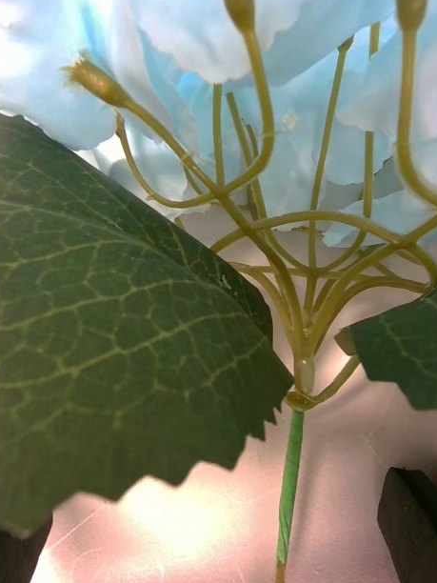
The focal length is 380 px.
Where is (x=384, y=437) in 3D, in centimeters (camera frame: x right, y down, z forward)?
(4.9, 4.3, 10.9)

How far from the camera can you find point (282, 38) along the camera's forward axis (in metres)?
0.053

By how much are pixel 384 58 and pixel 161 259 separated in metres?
0.047

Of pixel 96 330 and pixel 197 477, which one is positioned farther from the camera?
pixel 197 477

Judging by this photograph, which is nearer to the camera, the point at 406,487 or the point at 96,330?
the point at 96,330

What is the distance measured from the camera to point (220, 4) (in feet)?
0.156

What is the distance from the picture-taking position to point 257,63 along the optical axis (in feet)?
0.166

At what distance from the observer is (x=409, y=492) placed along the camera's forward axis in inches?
3.46

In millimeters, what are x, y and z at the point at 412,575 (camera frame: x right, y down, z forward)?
(44, 64, 82)

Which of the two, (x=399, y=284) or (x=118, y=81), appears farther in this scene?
(x=399, y=284)

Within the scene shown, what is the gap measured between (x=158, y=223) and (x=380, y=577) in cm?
11.5

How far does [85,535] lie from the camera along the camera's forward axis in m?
0.106

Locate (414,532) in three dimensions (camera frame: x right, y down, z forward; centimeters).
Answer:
(4.5, 5.5, 8.3)

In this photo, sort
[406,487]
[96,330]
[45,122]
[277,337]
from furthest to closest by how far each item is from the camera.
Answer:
[277,337] > [406,487] > [45,122] > [96,330]

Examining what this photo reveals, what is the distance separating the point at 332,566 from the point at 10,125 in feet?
0.450

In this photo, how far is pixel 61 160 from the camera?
0.231 feet

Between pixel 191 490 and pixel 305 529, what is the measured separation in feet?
0.113

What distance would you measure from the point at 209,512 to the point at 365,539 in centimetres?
4.5

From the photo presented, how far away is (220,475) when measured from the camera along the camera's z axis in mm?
108

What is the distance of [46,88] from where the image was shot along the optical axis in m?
0.061

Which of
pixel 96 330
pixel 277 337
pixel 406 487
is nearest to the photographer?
pixel 96 330

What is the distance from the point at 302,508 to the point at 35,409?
9.9cm

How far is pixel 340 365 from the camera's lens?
11.1 centimetres
